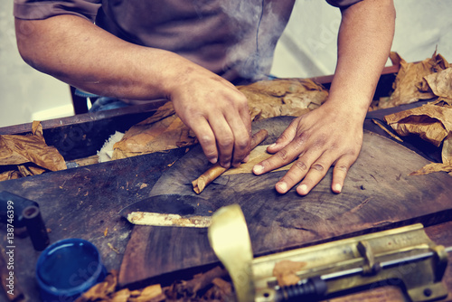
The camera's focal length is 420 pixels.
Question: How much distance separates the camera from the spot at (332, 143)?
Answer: 68.0 centimeters

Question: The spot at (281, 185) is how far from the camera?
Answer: 61.7 centimeters

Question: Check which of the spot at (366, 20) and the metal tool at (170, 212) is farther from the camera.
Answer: the spot at (366, 20)

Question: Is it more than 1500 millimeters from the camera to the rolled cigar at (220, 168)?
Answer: no

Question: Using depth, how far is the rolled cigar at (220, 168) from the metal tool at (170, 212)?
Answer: 10.4 centimeters

